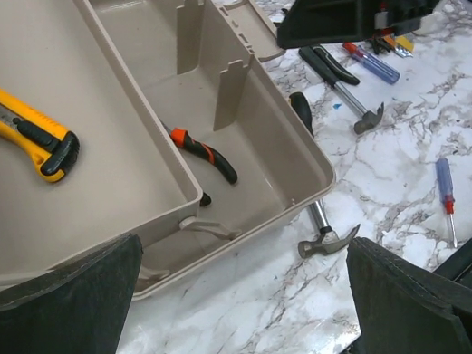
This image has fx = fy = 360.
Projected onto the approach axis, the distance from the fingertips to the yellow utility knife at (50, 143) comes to 11.1 centimetres.
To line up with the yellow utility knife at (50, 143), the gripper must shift left.
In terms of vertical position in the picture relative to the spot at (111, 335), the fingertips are further up.
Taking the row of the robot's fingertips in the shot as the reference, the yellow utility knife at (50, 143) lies above it.
